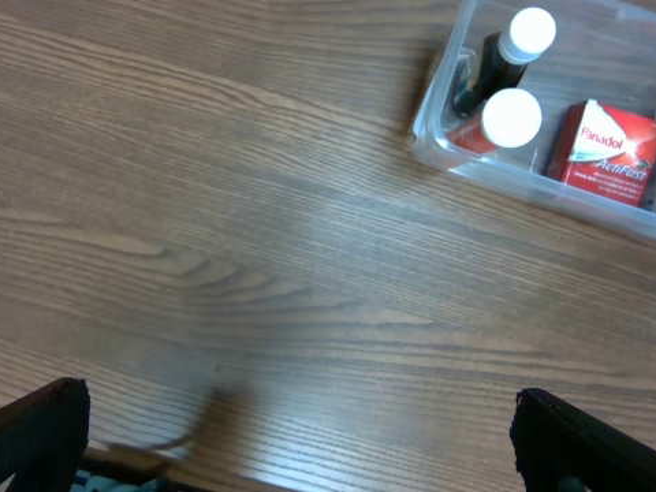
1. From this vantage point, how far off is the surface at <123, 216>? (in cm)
38.8 cm
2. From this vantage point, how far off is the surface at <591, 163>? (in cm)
38.0 cm
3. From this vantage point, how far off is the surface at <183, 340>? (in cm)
39.3 cm
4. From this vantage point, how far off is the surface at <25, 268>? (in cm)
38.2 cm
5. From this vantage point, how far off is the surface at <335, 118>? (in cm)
40.1 cm
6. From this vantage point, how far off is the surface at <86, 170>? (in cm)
38.5 cm
